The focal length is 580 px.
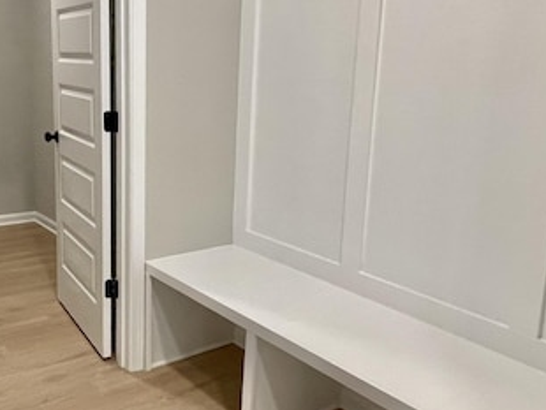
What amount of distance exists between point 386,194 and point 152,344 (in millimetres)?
1273

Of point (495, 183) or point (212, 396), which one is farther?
point (212, 396)

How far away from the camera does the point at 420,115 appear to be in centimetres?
192

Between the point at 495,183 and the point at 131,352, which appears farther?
the point at 131,352

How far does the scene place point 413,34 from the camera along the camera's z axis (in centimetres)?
190

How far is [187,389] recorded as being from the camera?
8.16 ft

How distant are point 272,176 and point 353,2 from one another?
0.81 meters

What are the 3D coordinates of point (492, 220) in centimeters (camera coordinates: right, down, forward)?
(66, 4, 178)

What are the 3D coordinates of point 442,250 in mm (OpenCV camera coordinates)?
(549, 145, 1918)

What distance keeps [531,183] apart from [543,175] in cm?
4

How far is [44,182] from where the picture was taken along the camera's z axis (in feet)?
14.9

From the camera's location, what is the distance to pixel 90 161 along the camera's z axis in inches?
101

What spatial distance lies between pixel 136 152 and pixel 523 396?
1.61 m

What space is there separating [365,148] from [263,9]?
0.81m

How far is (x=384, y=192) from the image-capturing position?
2067mm

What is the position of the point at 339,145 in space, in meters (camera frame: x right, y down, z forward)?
(0.25, -0.23, 2.21)

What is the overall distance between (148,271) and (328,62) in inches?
45.2

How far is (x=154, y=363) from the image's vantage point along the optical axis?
264cm

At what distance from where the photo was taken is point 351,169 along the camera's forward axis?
7.07ft

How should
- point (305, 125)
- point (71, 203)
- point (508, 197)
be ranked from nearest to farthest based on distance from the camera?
point (508, 197) → point (305, 125) → point (71, 203)

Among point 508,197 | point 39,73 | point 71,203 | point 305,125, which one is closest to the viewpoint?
point 508,197

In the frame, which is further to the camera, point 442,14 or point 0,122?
point 0,122

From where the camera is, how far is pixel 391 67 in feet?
6.49
